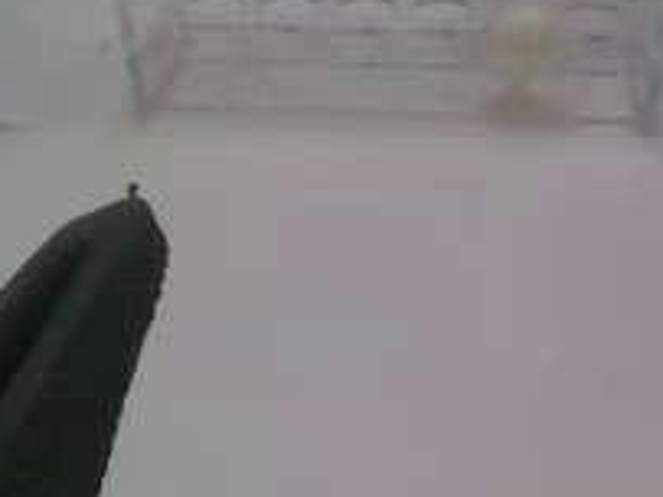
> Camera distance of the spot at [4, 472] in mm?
89
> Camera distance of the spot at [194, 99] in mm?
508
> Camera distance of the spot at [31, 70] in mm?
550
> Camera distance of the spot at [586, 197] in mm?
434
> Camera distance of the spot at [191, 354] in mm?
376
